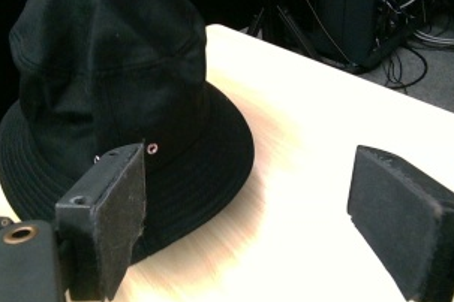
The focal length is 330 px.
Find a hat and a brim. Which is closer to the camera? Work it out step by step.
Hat: at (108, 38), depth: about 21.4 cm
Brim: at (195, 186), depth: about 28.3 cm
Compare the depths: 21.4 < 28.3
Closer to the camera: hat
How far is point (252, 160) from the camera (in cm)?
33.0
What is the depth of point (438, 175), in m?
0.333
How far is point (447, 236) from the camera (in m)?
0.067
